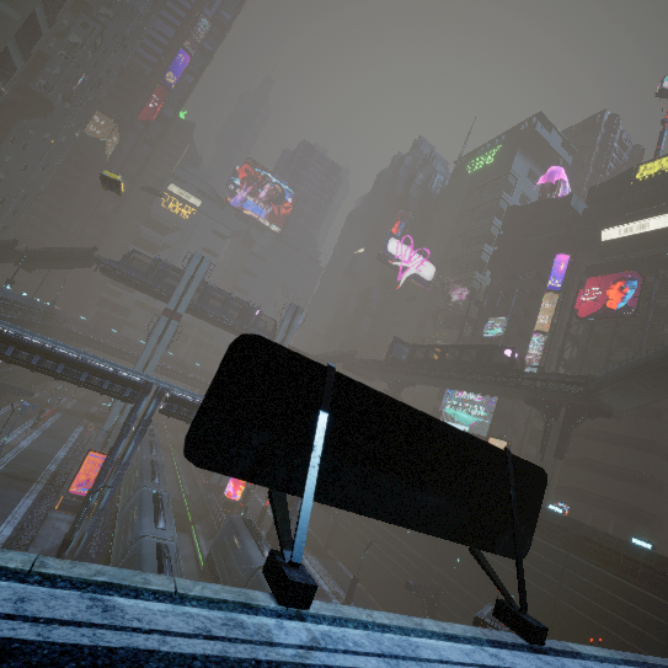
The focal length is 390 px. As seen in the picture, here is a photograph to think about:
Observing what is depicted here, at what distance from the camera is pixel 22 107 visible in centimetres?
6296

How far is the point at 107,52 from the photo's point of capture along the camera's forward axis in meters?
67.6

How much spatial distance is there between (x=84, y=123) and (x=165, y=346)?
5155cm

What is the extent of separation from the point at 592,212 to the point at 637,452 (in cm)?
3111

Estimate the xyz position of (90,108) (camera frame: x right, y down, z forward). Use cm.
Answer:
(-4260, -3964, 7197)

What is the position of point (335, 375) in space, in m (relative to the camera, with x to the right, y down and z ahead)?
(0.04, 0.70, 6.58)

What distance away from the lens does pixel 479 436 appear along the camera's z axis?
48.4 metres

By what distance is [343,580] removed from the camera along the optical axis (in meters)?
39.8

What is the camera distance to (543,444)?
32.4m

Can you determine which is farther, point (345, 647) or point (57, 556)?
point (57, 556)

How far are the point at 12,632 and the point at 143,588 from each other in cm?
117

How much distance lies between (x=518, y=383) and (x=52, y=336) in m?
62.3

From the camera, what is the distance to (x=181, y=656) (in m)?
3.18

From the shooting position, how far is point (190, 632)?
3.49m

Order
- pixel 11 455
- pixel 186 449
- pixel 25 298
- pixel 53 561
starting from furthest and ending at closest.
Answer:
pixel 25 298
pixel 11 455
pixel 186 449
pixel 53 561

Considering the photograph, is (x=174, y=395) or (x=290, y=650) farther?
(x=174, y=395)

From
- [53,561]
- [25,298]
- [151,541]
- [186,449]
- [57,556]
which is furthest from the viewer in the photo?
[25,298]

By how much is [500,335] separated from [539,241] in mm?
15593

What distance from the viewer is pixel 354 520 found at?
45.6m

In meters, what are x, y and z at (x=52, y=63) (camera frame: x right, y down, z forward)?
(-42.21, -40.80, 61.96)

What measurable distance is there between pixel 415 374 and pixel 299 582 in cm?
4649

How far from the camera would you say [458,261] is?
78.5 m

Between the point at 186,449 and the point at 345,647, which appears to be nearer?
the point at 345,647
